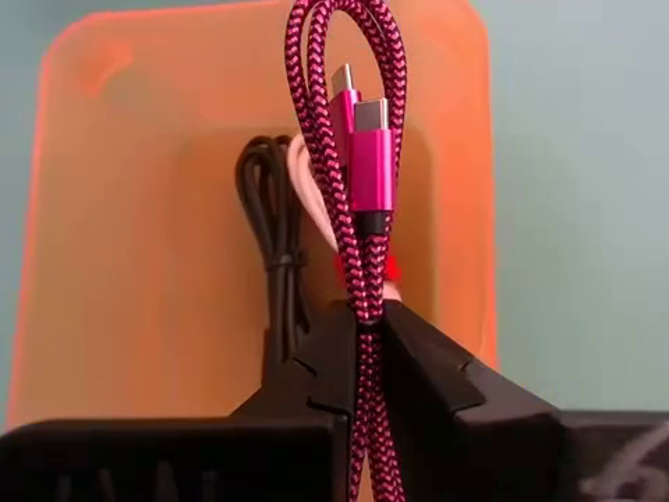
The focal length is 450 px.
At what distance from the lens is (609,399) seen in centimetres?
16.4

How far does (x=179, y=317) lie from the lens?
0.187m

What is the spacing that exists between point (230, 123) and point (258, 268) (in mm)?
64

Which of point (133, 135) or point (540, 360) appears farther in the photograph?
point (133, 135)

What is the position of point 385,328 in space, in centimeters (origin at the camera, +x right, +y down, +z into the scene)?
(1.0, 1.5, 9.0)

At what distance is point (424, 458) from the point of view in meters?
0.070

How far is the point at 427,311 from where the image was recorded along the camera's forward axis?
0.177 metres

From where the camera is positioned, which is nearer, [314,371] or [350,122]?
[314,371]

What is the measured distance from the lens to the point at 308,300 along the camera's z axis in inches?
6.57

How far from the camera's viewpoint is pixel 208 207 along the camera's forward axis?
0.628ft

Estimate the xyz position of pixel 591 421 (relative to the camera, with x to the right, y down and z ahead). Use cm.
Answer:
(2.0, 1.3, 3.5)

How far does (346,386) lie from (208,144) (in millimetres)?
156

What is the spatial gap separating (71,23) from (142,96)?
6.8 centimetres

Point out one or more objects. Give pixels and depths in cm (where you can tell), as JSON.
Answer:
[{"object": "dark thin cord", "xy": [268, 239]}, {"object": "orange tray", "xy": [112, 209], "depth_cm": 20.1}, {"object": "pink-maroon USB-C cable", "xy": [360, 126]}]

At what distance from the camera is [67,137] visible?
20.9 centimetres

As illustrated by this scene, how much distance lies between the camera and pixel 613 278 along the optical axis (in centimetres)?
17.0

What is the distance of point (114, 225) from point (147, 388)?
0.072 meters
